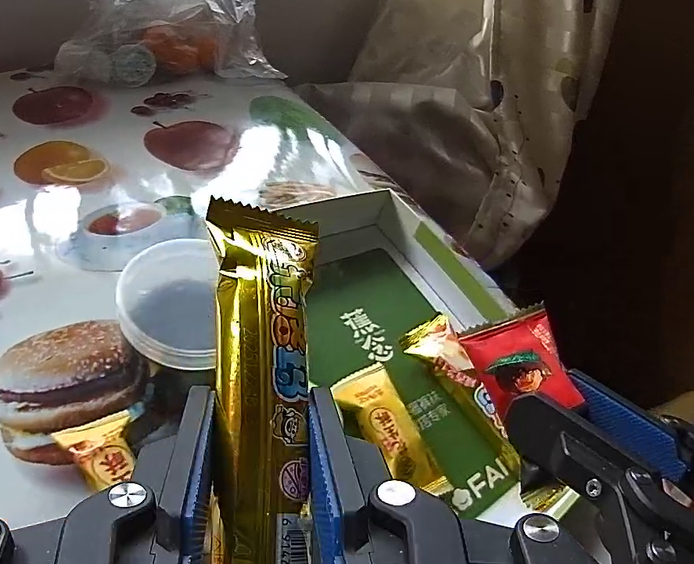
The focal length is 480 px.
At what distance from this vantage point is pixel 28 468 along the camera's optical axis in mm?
177

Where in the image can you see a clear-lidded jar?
(169, 302)

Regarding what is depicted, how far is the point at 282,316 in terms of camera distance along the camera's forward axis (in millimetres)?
119

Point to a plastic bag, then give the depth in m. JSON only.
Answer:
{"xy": [169, 5], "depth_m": 0.389}

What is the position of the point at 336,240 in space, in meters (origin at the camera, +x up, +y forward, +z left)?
(0.029, 0.346, 0.007)

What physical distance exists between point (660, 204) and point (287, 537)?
3.087 ft

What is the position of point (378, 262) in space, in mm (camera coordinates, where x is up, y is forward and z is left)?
(14, 346, -23)

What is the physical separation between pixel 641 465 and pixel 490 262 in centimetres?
59.8

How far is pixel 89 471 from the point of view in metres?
0.171

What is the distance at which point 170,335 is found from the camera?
0.617 feet

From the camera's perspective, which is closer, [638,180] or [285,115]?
[285,115]

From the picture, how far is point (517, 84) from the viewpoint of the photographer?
0.607m

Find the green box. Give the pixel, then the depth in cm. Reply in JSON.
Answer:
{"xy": [404, 255], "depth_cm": 35.9}

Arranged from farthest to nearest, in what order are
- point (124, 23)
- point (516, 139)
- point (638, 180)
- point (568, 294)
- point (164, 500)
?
point (568, 294) → point (638, 180) → point (516, 139) → point (124, 23) → point (164, 500)

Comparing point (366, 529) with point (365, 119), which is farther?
point (365, 119)

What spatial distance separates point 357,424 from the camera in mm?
246

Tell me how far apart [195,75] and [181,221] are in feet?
0.831

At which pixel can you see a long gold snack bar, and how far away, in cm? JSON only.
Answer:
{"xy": [264, 381], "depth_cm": 10.7}

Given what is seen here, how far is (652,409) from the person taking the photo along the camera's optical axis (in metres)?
0.825

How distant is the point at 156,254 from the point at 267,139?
242mm

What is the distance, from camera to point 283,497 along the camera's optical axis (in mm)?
98
